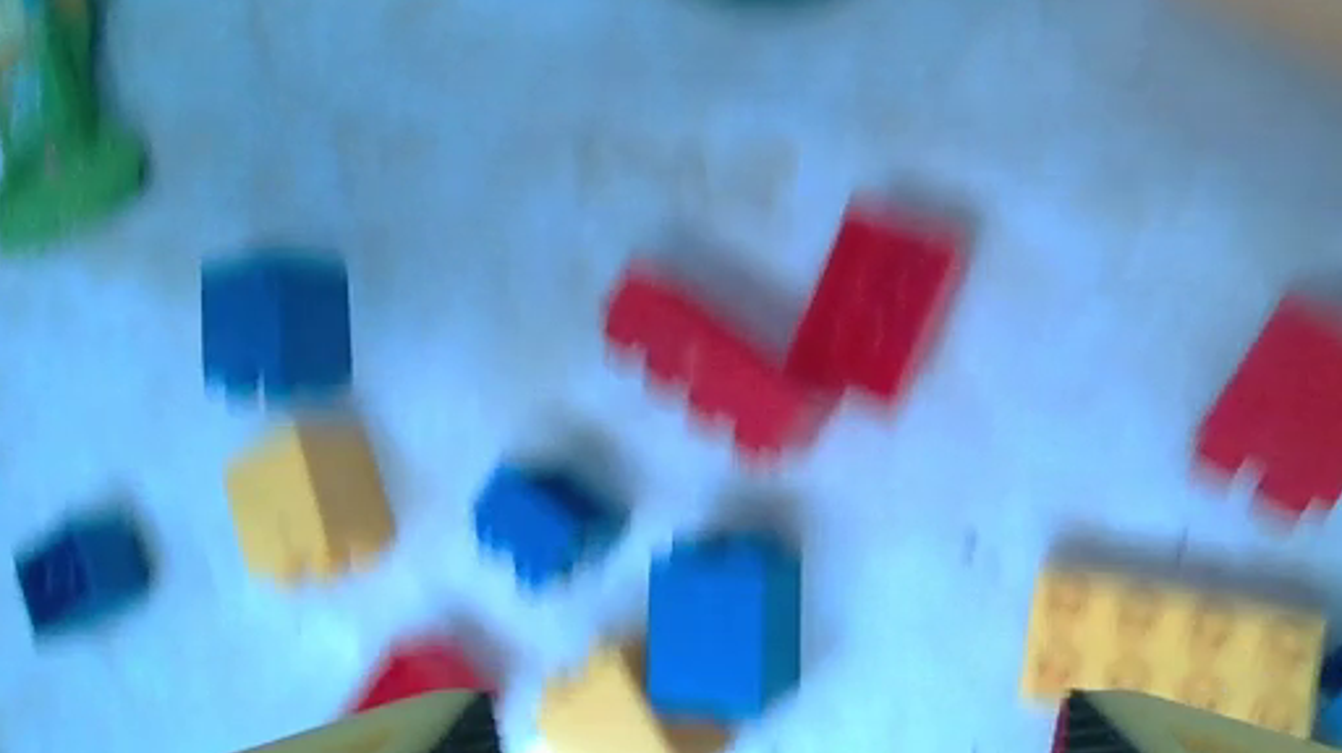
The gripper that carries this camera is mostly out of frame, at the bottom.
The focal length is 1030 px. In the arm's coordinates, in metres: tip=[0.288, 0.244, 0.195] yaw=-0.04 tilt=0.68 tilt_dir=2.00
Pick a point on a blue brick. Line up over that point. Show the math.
Blue brick: at (728, 592)
Spot straight below the gripper: (1026, 588)
Offset right in the picture ≈ -0.069 m
Offset up in the picture ≈ 0.000 m
Picture right, in the arm's axes = (cos(yaw), sin(yaw)) = (cos(-0.04), sin(-0.04)) = (0.999, -0.040)
Picture up, in the arm's axes = (-sin(yaw), cos(yaw)) = (0.040, 0.999)
Move = offset right × picture right + offset up × picture up = -0.069 × (0.999, -0.040) + 0.000 × (0.040, 0.999) = (-0.069, 0.003) m
New position = tip + move = (0.288, 0.244) + (-0.069, 0.003) = (0.219, 0.247) m
Length of the move = √((-0.069)² + 0.003²) = 0.069 m
Lined up before moving (within 0.02 m)? 0.069 ≥ 0.02, so no
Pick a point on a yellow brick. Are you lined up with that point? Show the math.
Yellow brick: at (309, 500)
Spot straight below the gripper: (1026, 588)
Offset right in the picture ≈ -0.203 m
Offset up in the picture ≈ 0.024 m
Picture right, in the arm's axes = (cos(yaw), sin(yaw)) = (cos(-0.04), sin(-0.04)) = (0.999, -0.040)
Picture up, in the arm's axes = (-sin(yaw), cos(yaw)) = (0.040, 0.999)
Move = offset right × picture right + offset up × picture up = -0.203 × (0.999, -0.040) + 0.024 × (0.040, 0.999) = (-0.202, 0.032) m
New position = tip + move = (0.288, 0.244) + (-0.202, 0.032) = (0.086, 0.276) m
Length of the move = √((-0.202)² + 0.032²) = 0.205 m
Lined up (within 0.02 m)? 0.205 ≥ 0.02, so no
